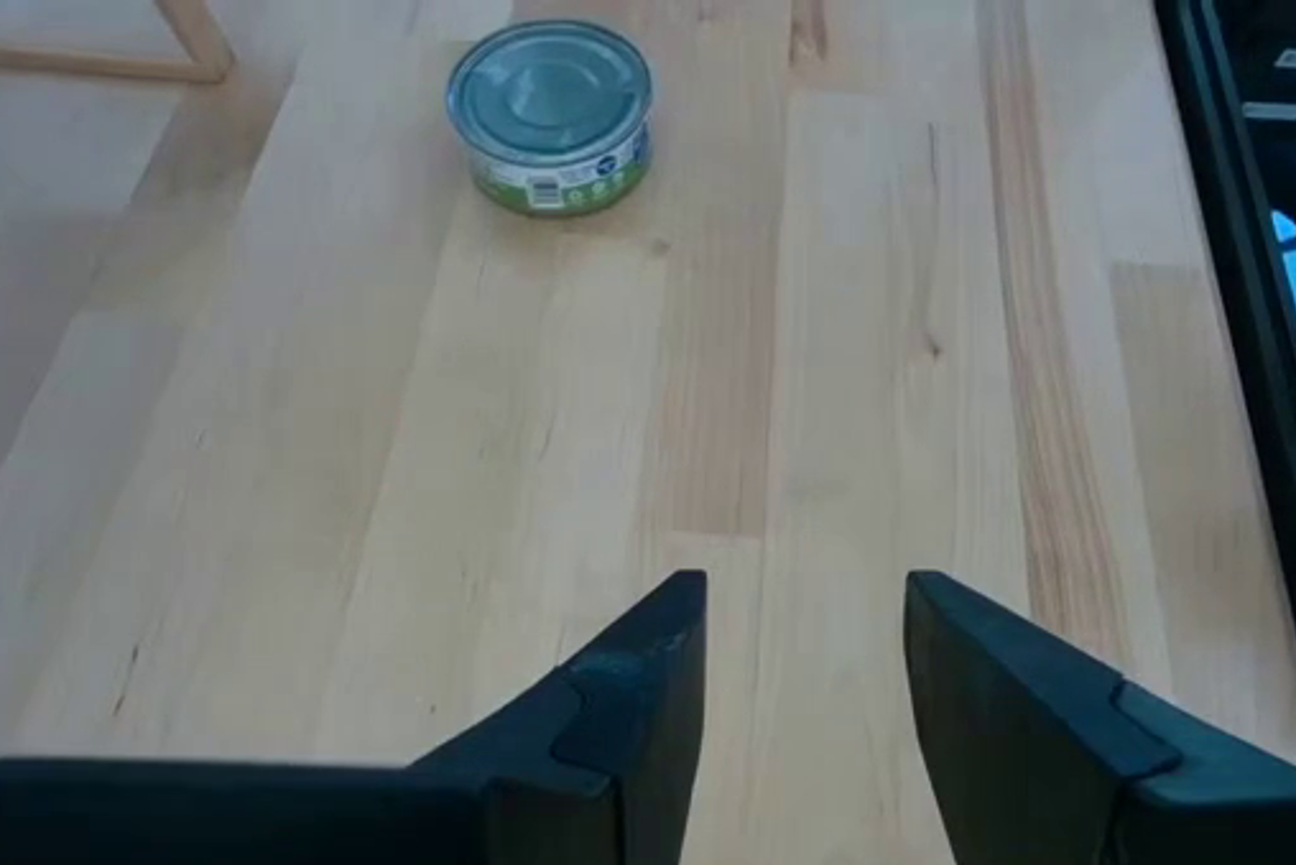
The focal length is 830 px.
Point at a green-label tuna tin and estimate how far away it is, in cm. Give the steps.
Pixel: (552, 80)
Edge pixels: (452, 118), (646, 118)
Span in pixels = 646 - 452 = 194 px
True span ≈ 7.8 cm
Depth = focal length · true span / span in pixels = 830 · 7.8 / 194 = 33.4 cm
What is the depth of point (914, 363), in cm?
32.6
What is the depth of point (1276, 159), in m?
0.637
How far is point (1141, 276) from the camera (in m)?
0.348
